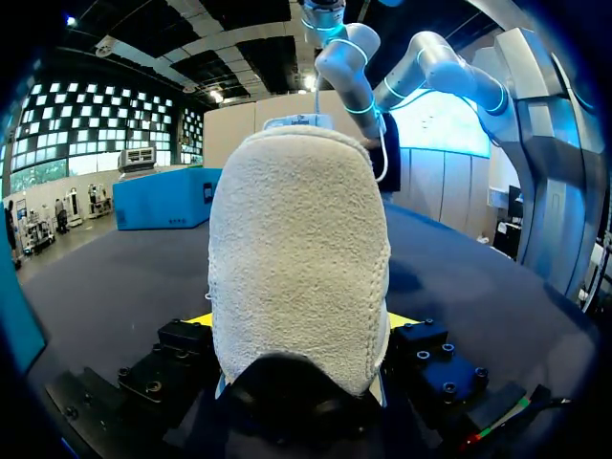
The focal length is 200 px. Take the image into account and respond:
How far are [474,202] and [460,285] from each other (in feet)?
8.977

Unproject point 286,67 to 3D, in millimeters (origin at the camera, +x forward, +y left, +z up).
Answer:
(4427, 521, 4894)

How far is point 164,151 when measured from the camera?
5.007 meters

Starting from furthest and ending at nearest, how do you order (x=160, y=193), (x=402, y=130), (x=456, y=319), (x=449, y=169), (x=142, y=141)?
(x=142, y=141), (x=449, y=169), (x=402, y=130), (x=160, y=193), (x=456, y=319)

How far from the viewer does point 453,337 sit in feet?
0.369

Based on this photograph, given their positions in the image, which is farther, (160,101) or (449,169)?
(160,101)

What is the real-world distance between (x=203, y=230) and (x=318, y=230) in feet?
1.372

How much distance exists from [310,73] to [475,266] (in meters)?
6.597

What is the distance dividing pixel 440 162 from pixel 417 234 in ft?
7.374

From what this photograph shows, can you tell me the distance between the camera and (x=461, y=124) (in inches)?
49.88

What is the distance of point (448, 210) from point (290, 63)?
18.158 ft

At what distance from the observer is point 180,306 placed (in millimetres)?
158

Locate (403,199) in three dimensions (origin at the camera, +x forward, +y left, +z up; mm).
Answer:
(2164, -1167, 411)

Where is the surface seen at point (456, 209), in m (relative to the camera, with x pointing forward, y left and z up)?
(2.047, -1.957, 0.313)

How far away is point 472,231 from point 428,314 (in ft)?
9.590

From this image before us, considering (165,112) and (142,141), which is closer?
(142,141)

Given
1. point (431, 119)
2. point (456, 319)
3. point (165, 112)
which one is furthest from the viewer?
point (165, 112)

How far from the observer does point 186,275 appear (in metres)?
0.216

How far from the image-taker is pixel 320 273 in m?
0.053

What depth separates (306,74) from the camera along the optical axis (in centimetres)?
469.4

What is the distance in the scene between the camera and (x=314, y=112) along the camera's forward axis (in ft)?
6.726

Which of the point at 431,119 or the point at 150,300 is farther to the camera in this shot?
the point at 431,119

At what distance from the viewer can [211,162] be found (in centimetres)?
248.7
